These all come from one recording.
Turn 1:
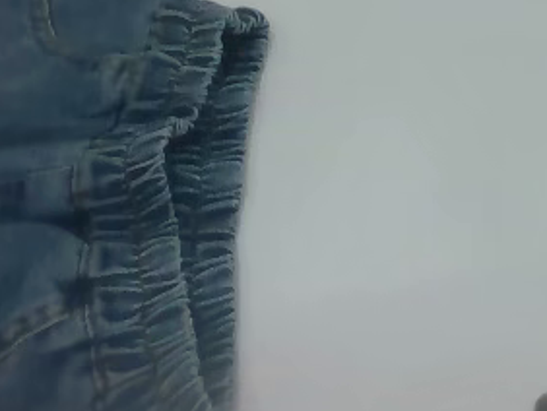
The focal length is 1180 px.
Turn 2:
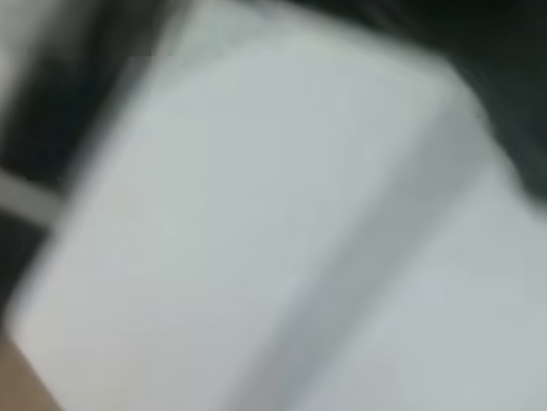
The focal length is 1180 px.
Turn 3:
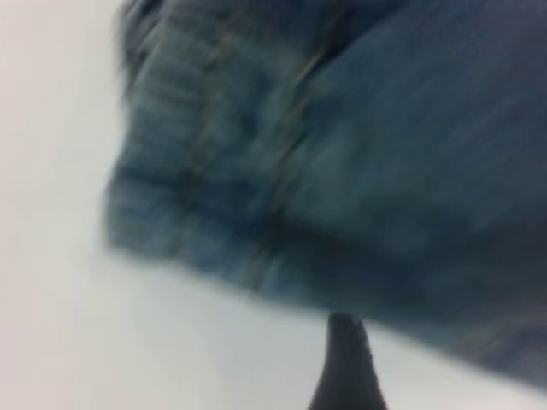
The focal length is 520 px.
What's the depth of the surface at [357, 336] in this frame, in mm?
The surface at [357, 336] appears at a camera distance of 113 millimetres.
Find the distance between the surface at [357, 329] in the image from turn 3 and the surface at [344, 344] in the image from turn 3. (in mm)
The Euclidean distance from the surface at [357, 329] in the image from turn 3 to the surface at [344, 344] in the image from turn 3 measures 11 millimetres.
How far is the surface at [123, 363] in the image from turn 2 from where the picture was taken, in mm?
Looking through the camera, the surface at [123, 363] in the image from turn 2 is about 854 millimetres away.
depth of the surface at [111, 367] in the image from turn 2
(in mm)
The surface at [111, 367] in the image from turn 2 has a depth from the camera of 867 millimetres.
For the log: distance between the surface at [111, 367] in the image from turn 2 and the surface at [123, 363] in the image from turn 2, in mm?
The distance separating the surface at [111, 367] in the image from turn 2 and the surface at [123, 363] in the image from turn 2 is roughly 17 millimetres.
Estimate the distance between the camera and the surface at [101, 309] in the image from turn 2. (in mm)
Measured from the camera, the surface at [101, 309] in the image from turn 2 is 908 millimetres away.
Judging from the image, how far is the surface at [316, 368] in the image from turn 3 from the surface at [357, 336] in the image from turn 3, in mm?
The vector from the surface at [316, 368] in the image from turn 3 to the surface at [357, 336] in the image from turn 3 has a length of 138 millimetres.
